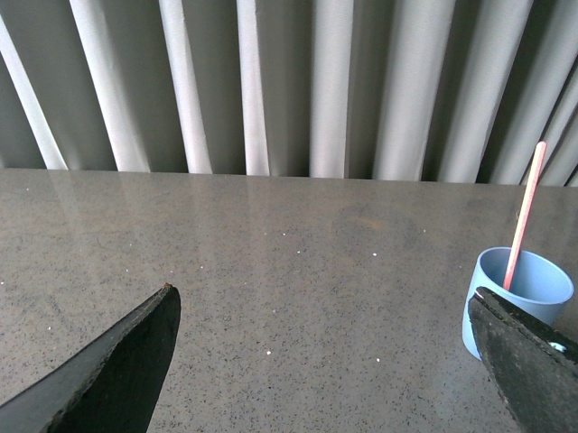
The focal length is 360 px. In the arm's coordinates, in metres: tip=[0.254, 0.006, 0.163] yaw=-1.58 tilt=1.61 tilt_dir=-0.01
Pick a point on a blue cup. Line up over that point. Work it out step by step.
Blue cup: at (540, 289)
Spot straight below the gripper: below the picture
Offset right in the picture ≈ 0.241 m
Offset up in the picture ≈ 0.197 m
Picture right, in the arm's axes = (cos(yaw), sin(yaw)) = (cos(-1.58), sin(-1.58)) = (-0.009, -1.000)
Picture up, in the arm's axes = (-sin(yaw), cos(yaw)) = (1.000, -0.009)
Move = offset right × picture right + offset up × picture up = 0.241 × (-0.009, -1.000) + 0.197 × (1.000, -0.009) = (0.195, -0.243) m
Target = tip + move = (0.254, 0.006) + (0.195, -0.243) = (0.449, -0.237) m
Length of the move = √(0.195² + (-0.243)²) = 0.312 m
Lined up before the move (within 0.02 m)? 0.312 ≥ 0.02, so no
